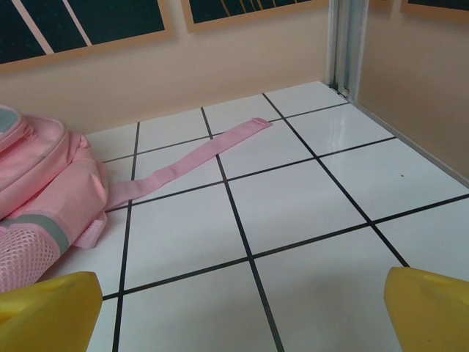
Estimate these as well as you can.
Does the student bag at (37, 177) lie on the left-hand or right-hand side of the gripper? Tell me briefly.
The student bag at (37, 177)? left.
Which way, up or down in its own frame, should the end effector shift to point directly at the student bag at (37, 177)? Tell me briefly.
It's down.
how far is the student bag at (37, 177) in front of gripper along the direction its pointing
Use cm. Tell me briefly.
15.7 cm or so.
